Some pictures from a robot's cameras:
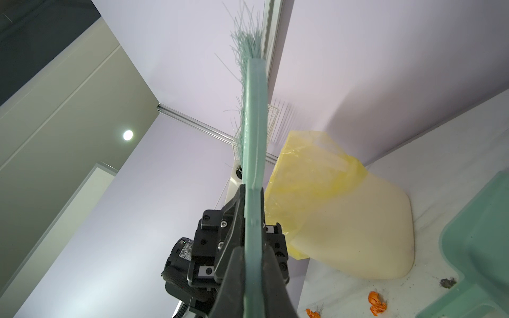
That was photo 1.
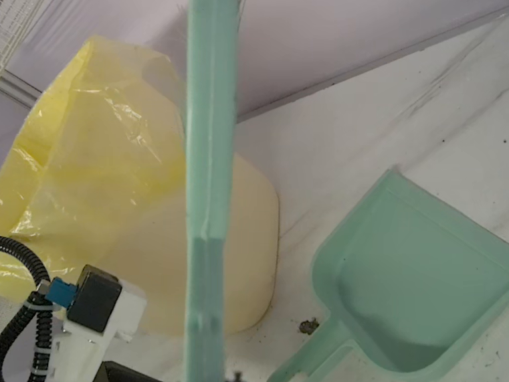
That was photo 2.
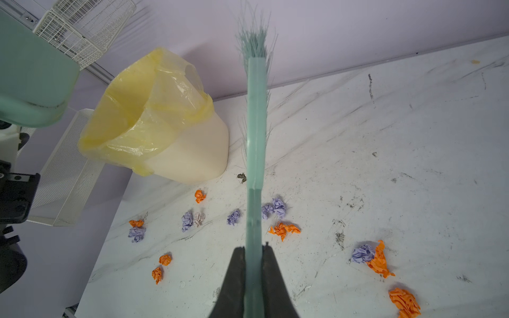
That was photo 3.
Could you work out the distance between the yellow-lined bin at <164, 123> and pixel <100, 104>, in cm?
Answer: The distance is about 22 cm.
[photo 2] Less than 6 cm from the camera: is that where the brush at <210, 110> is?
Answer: no
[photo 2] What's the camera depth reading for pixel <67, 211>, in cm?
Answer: Approximately 33 cm.
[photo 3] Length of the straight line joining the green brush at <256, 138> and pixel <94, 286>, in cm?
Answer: 79 cm
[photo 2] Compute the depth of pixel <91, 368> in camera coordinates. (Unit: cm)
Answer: Pixel <91, 368> sits about 27 cm away.
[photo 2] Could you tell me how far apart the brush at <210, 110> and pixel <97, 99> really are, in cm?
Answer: Estimated: 30 cm.
